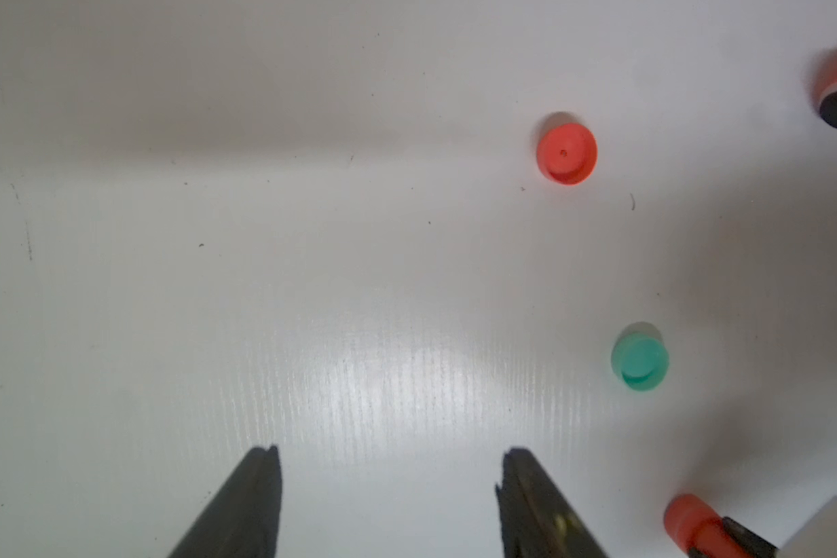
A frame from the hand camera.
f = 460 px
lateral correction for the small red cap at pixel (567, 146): right
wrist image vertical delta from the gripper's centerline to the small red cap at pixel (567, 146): up by 2 cm
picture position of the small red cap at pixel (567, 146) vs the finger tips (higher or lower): higher
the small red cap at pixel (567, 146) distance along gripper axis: 14 cm
